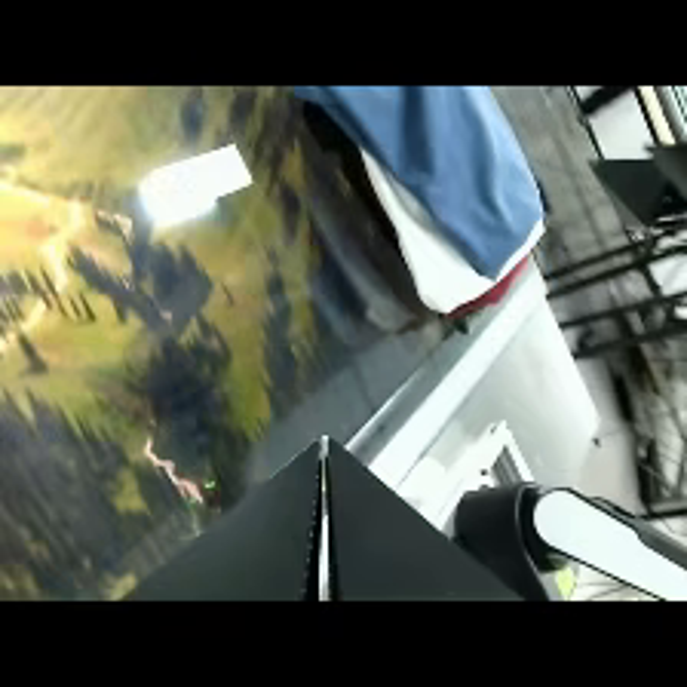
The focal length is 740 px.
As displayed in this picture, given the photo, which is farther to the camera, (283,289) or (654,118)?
(654,118)

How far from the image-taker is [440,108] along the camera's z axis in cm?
74.6

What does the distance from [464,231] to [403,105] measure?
0.144 m

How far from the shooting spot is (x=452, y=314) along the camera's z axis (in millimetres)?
872

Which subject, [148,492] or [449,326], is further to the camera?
[449,326]

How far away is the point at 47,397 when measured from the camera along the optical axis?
48.8 centimetres

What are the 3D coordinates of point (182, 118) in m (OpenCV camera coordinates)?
(-0.122, -0.210, 0.651)

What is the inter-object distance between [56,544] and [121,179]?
283 millimetres

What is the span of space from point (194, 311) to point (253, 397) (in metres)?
0.089

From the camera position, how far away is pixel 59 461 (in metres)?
0.483

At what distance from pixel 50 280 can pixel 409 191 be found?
39.5cm

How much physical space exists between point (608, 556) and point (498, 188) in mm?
380

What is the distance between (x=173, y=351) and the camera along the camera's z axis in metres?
0.579

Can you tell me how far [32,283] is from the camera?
0.500 m

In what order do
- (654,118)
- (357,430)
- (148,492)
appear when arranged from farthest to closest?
(654,118) → (357,430) → (148,492)

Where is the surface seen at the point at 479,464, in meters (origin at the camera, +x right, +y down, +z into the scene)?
(0.180, 0.124, 0.834)

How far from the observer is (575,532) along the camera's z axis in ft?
2.224

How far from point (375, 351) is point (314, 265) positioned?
11.8 cm

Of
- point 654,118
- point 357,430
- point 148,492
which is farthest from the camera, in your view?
point 654,118

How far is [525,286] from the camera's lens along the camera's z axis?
1123mm

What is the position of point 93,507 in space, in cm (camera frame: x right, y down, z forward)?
(-15.2, 10.2, 49.3)

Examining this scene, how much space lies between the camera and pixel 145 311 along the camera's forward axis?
1.863ft

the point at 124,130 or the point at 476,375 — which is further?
the point at 476,375
